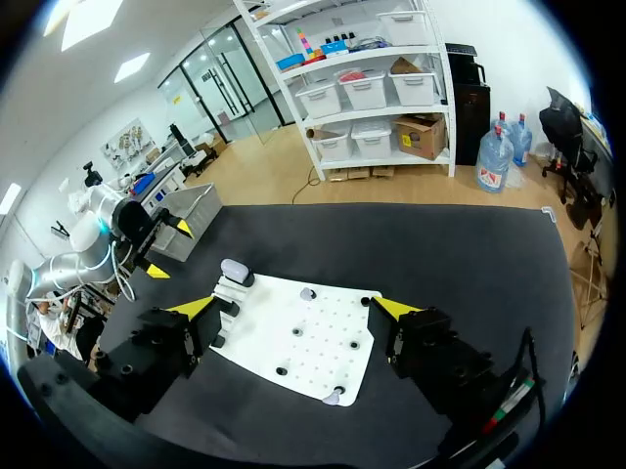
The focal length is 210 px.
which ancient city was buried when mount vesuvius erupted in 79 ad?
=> pompeii was buried by the eruption, along with nearby herculaneum.
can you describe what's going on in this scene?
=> a black gripper with yellow tips hovers over a dark table, where a white board with small holes and a few dark and grey pieces is lying. another robot arm is off to the left, next to a grey bin. behind the table there's a bright room with white shelves of plastic bins, some big blue water bottles and an office chair.
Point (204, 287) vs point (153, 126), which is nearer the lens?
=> Point (204, 287)
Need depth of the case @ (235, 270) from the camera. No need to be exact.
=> 31cm
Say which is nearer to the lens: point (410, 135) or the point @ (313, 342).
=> The point @ (313, 342)
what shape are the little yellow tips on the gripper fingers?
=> pointed, roughly triangular
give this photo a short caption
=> robot gripper over a white pegboard
